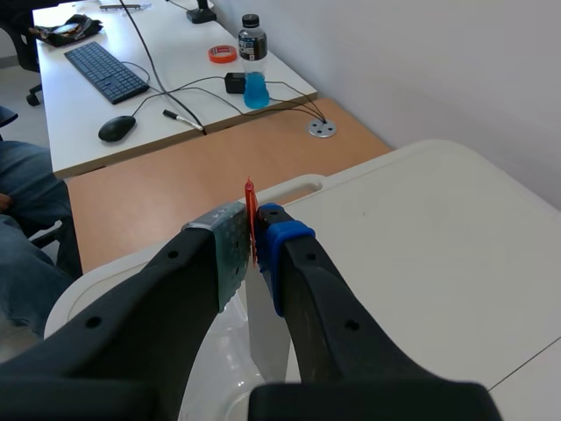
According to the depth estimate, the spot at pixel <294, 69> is 105.7 centimetres from the camera.
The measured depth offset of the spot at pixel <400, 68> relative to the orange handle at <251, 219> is 56.7 centimetres.
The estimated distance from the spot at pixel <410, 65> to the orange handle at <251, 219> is 66.4 centimetres.
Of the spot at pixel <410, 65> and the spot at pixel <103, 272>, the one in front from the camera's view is the spot at pixel <103, 272>.
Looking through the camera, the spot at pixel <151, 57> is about 109.6 centimetres away.
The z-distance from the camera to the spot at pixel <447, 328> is 31.0 centimetres.
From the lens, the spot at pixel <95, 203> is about 70.0 centimetres away.
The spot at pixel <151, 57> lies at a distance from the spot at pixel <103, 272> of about 96.5 centimetres.
